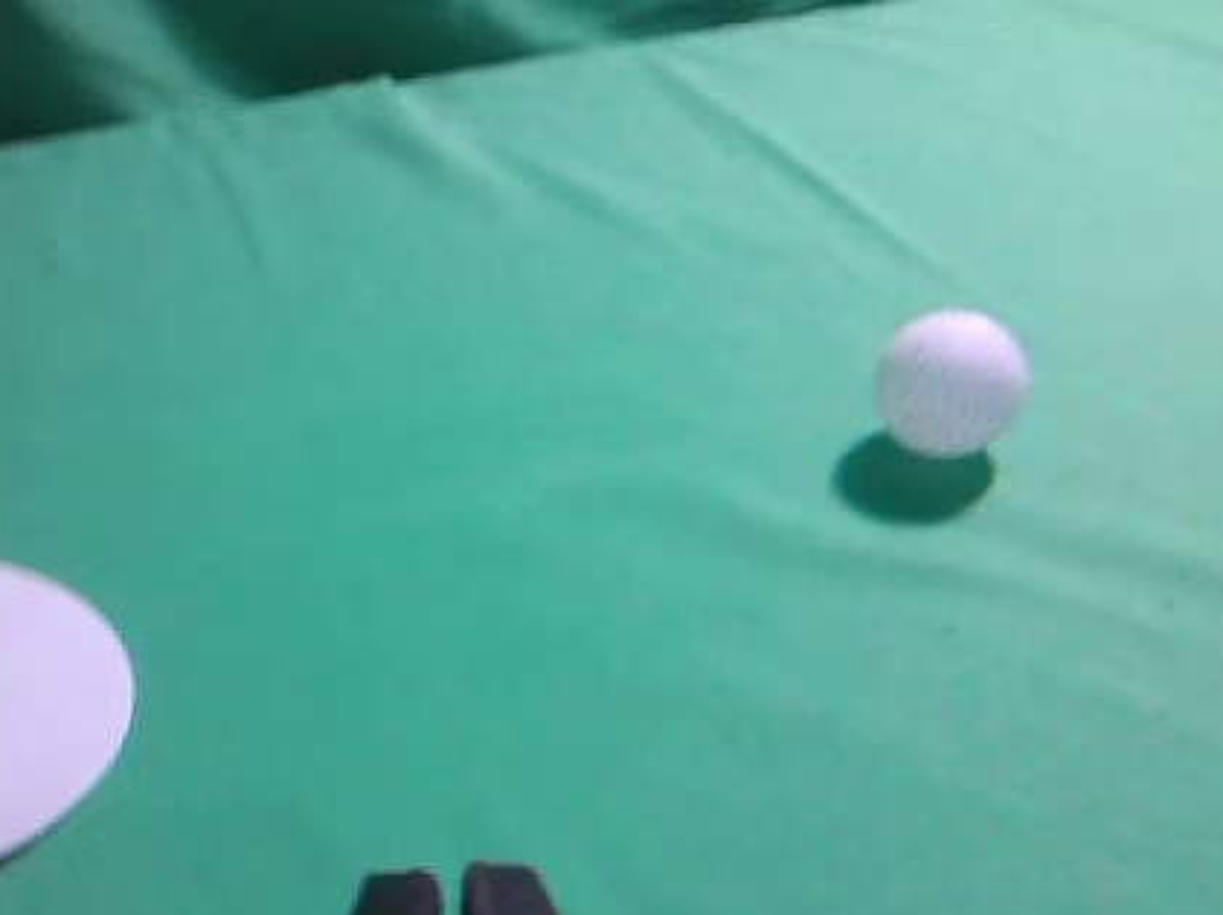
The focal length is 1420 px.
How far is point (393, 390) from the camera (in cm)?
46.5
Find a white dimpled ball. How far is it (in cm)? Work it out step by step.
Position in the image: (957, 373)
Opposite edges: (954, 312), (954, 457)
Size in the image = 457 - 312 = 145 px
Actual size ~ 3.9 cm
Distance = focal length * actual size / size in the image = 1420 * 3.9 / 145 = 38.2 cm
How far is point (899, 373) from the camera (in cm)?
39.1
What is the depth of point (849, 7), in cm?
77.1
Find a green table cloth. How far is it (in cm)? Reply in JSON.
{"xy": [434, 411], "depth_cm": 45.4}
